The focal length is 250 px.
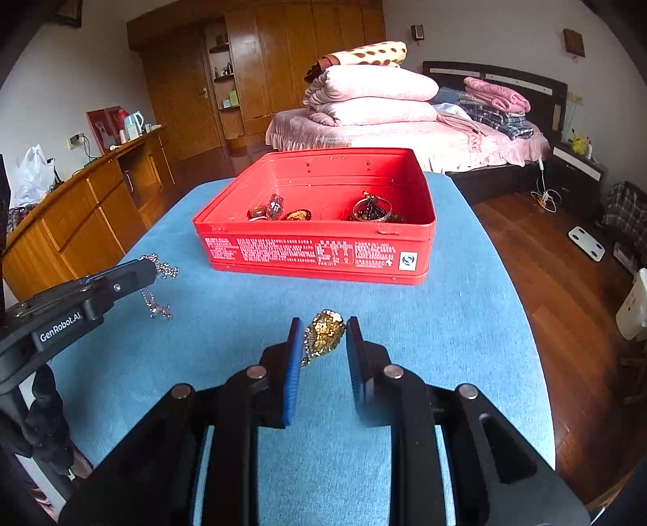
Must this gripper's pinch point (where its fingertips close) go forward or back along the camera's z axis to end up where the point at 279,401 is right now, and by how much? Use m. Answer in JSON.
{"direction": "back", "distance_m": 0.063}

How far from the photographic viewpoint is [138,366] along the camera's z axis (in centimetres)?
18.0

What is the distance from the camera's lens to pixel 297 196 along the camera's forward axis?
392 millimetres

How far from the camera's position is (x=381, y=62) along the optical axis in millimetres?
896

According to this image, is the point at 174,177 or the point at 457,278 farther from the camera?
the point at 174,177

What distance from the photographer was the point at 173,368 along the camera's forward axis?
0.180 m

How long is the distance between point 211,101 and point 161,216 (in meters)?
2.536

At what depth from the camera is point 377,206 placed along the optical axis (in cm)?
30.2

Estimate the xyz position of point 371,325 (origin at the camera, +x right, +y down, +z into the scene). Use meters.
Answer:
(0.039, 0.050, 0.199)

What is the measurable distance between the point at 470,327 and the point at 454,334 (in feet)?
0.060

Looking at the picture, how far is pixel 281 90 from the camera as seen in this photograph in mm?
2656

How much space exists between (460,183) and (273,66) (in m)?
2.854

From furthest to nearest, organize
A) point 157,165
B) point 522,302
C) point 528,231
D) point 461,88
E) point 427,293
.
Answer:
1. point 461,88
2. point 157,165
3. point 528,231
4. point 522,302
5. point 427,293

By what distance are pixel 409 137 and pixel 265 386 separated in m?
1.100

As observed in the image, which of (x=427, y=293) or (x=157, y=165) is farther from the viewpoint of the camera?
(x=157, y=165)

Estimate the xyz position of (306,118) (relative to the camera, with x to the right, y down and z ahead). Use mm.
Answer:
(-110, -896, 1331)

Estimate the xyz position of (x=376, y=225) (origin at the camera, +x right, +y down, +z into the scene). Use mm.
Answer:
(41, -32, 192)

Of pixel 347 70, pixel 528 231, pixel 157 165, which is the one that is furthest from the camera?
pixel 157 165

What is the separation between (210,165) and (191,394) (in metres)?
3.136

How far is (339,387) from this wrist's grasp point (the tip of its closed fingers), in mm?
61

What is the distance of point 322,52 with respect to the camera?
2.446 meters

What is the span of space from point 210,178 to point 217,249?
2.348 m

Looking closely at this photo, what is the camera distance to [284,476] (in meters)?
0.115

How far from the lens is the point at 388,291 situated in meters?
0.225

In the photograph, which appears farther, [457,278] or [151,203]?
[151,203]

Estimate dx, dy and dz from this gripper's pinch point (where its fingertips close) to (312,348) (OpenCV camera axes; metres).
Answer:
(-0.007, 0.003, -0.015)

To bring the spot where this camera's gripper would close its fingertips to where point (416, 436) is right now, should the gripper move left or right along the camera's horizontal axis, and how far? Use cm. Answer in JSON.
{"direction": "right", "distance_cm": 2.1}
